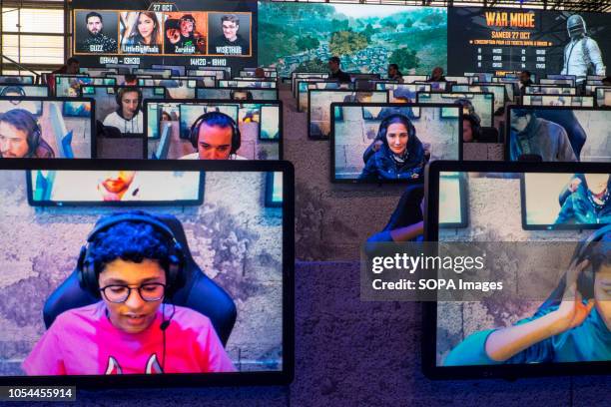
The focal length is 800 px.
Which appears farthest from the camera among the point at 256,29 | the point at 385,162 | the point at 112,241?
the point at 256,29

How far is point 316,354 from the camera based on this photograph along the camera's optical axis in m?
1.28

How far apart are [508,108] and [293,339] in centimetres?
273

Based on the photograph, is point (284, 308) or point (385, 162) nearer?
point (284, 308)

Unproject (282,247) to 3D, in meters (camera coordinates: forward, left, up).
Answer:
(1.19, 0.03, -0.07)

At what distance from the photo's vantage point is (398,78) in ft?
39.6

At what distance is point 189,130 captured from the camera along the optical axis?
3.54 m

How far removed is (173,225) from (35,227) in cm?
20

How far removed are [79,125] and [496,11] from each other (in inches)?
660

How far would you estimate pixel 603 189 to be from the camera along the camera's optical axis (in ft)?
4.13

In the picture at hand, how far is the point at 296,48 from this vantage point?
18.1 m

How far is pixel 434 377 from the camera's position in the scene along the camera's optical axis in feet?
4.01

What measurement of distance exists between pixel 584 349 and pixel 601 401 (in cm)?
14

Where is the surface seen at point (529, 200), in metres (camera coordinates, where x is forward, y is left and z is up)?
(1.23, -0.35, 0.01)

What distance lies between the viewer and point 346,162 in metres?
3.53

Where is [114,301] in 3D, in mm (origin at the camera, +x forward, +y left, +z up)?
(1149, 274, -141)

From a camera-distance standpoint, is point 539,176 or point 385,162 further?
point 385,162

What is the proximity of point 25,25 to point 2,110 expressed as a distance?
18.3 m

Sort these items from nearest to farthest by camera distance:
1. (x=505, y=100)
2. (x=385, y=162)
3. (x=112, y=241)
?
1. (x=112, y=241)
2. (x=385, y=162)
3. (x=505, y=100)

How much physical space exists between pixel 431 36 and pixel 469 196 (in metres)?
18.1

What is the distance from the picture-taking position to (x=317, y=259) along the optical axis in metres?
3.49

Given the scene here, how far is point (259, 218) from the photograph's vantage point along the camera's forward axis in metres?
1.19

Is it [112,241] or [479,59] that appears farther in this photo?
[479,59]
